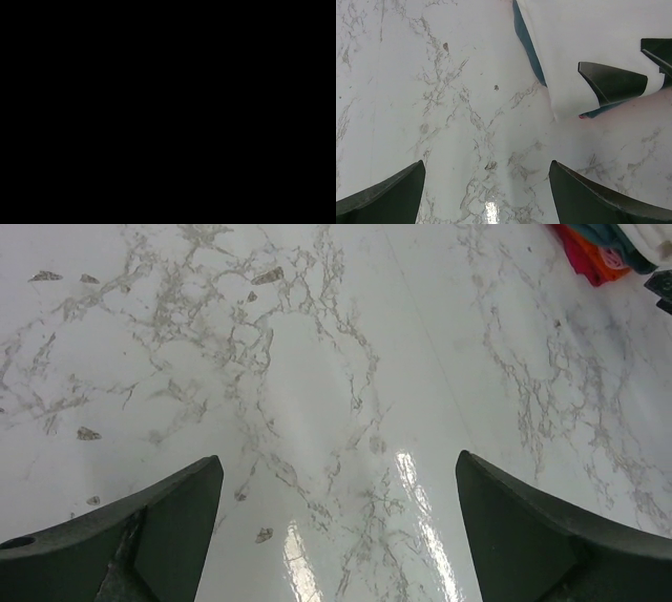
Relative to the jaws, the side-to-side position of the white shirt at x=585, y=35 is 58 millimetres right.
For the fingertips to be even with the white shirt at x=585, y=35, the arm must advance 51 millimetres.
